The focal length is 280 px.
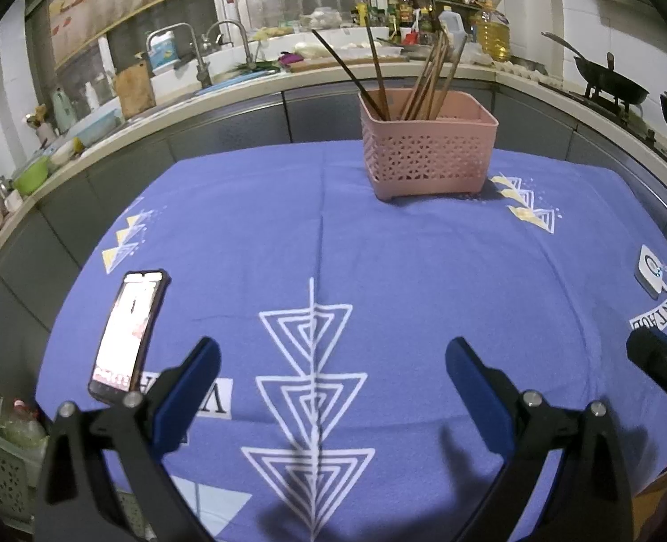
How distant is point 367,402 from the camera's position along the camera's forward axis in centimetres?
18.6

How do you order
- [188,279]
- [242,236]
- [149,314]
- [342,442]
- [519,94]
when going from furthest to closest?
[519,94] > [242,236] > [188,279] > [149,314] > [342,442]

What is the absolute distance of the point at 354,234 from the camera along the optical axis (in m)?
0.295

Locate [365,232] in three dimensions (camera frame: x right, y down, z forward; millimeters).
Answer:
(34, -42, 296)

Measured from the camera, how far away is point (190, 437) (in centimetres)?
17.2

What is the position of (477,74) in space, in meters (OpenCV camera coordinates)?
(0.498, -0.673, 0.671)

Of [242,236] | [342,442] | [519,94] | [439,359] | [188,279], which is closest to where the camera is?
[342,442]

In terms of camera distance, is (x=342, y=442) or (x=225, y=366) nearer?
(x=342, y=442)

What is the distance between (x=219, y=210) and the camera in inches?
14.07

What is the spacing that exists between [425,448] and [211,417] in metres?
0.164

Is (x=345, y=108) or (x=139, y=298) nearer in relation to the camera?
(x=139, y=298)

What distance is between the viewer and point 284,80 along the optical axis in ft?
2.068

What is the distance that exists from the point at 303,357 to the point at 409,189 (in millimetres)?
233

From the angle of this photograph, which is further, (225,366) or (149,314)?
(149,314)

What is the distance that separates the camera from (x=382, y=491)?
0.141 m

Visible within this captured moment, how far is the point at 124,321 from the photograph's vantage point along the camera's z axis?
0.237 meters

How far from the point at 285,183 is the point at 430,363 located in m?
0.308

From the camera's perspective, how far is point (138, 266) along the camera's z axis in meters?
0.302

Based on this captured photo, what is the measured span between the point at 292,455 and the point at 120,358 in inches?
7.86

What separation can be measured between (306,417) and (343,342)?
0.221 feet

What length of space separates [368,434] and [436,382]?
6.5cm

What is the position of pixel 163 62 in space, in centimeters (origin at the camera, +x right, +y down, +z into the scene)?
(-77.7, -95.2, 80.2)

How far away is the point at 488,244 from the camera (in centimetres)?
26.8
